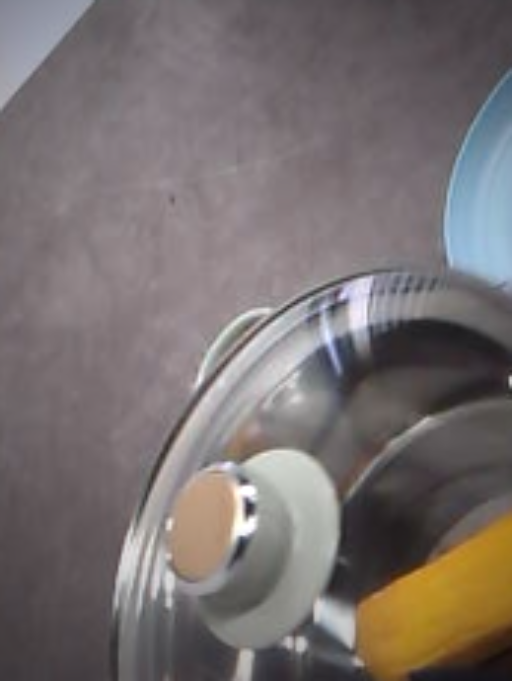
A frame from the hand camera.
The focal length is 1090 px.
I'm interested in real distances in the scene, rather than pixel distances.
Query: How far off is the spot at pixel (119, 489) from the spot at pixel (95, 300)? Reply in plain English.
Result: The spot at pixel (95, 300) and the spot at pixel (119, 489) sit about 183 millimeters from each other.
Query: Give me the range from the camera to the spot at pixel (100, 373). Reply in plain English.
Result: In camera coordinates, the spot at pixel (100, 373) has a depth of 840 millimeters.
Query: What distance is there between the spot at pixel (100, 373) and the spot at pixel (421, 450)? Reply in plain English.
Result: The spot at pixel (100, 373) and the spot at pixel (421, 450) sit about 389 millimeters from each other.
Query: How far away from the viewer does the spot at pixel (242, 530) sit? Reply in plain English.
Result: Seen from the camera, the spot at pixel (242, 530) lies at a depth of 370 millimeters.
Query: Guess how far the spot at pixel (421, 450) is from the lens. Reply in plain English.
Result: The depth of the spot at pixel (421, 450) is 506 millimeters.
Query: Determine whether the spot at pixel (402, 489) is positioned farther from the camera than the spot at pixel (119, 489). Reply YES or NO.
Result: NO
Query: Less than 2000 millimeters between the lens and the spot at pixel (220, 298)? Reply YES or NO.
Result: YES
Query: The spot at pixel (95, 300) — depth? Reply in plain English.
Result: The estimated depth of the spot at pixel (95, 300) from the camera is 884 millimeters.
